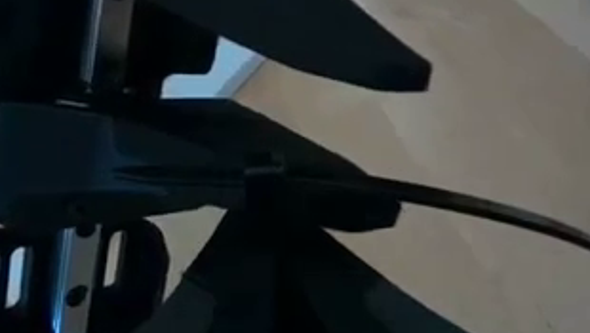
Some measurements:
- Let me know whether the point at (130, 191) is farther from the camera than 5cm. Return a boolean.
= true
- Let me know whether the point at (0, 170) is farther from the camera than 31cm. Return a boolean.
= false
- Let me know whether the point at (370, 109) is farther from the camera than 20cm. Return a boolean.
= true
